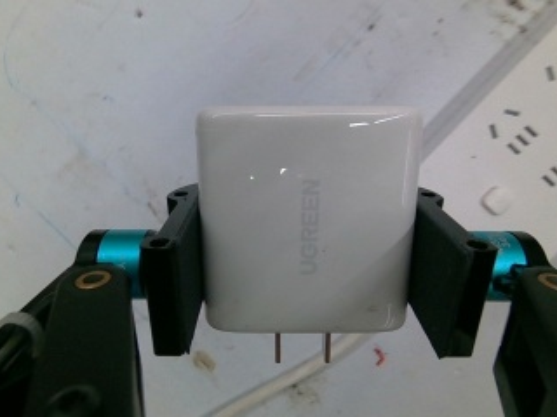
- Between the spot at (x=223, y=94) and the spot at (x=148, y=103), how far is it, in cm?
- About 5.0 centimetres, straight-line.
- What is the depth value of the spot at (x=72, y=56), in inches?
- 9.7 inches.
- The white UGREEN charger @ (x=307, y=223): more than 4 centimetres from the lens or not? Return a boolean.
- true
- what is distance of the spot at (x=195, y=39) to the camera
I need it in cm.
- It's about 24.2 centimetres away.
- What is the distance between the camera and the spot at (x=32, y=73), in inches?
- The depth is 9.7 inches.
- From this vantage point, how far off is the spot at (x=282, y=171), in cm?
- Its depth is about 8.5 centimetres.
